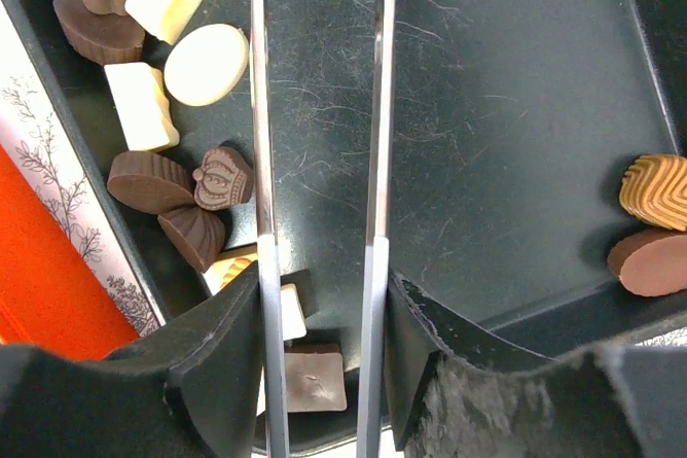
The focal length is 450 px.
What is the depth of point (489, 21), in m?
0.179
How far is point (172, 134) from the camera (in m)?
0.182
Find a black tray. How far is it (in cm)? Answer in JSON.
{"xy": [571, 69], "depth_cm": 18.0}
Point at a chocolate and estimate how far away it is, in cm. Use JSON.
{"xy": [659, 261], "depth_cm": 17.3}
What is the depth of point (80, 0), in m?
0.174
